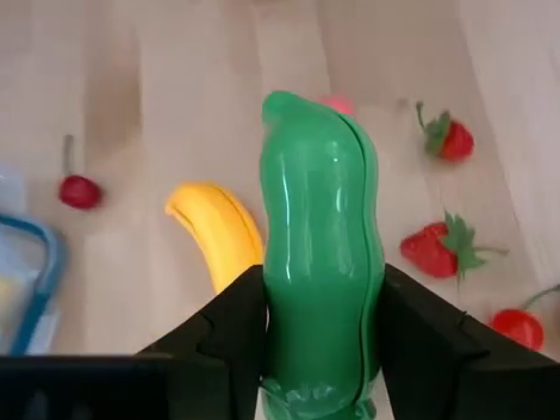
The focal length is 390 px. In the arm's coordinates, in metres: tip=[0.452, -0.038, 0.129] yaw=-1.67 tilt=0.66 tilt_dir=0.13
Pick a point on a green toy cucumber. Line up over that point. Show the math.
Green toy cucumber: pixel (319, 239)
Where the gripper would land: (320, 285)
Gap right in the picture ≈ 0.003 m
Gap up in the picture ≈ 0.006 m
Picture right, in the arm's axes = (cos(yaw), sin(yaw)) = (cos(-1.67), sin(-1.67)) = (-0.099, -0.995)
Picture up, in the arm's axes = (-sin(yaw), cos(yaw)) = (0.995, -0.099)
Move = gap right · picture right + gap up · picture up = 0.003 · (-0.099, -0.995) + 0.006 · (0.995, -0.099) = (0.006, -0.004) m
Goal = tip + move = (0.452, -0.038) + (0.006, -0.004) = (0.458, -0.042) m
Length of the move = √(0.006² + (-0.004)²) = 0.007 m
Lined up to begin with (within 0.02 m)? 0.007 < 0.02, so yes
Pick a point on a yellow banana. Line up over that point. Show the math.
Yellow banana: pixel (219, 232)
Where the gripper would land: (320, 285)
Gap right in the picture ≈ -0.066 m
Gap up in the picture ≈ 0.043 m
Picture right, in the arm's axes = (cos(yaw), sin(yaw)) = (cos(-1.67), sin(-1.67)) = (-0.099, -0.995)
Picture up, in the arm's axes = (-sin(yaw), cos(yaw)) = (0.995, -0.099)
Move = gap right · picture right + gap up · picture up = -0.066 · (-0.099, -0.995) + 0.043 · (0.995, -0.099) = (0.049, 0.061) m
Goal = tip + move = (0.452, -0.038) + (0.049, 0.061) = (0.501, 0.023) m
Length of the move = √(0.049² + 0.061²) = 0.078 m
Lined up to begin with (within 0.02 m)? 0.078 ≥ 0.02, so no
